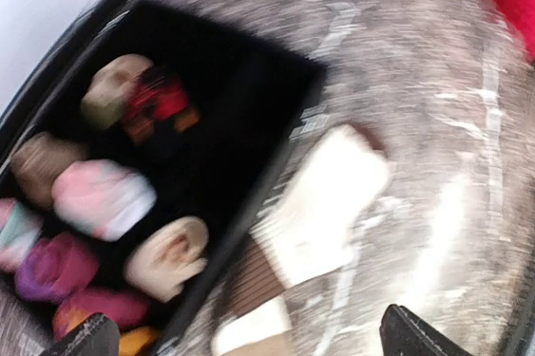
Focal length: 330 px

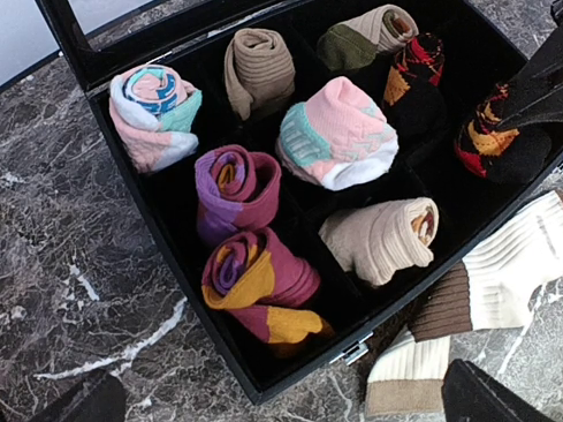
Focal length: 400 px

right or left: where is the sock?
Right
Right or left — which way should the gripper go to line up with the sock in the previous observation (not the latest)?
Left
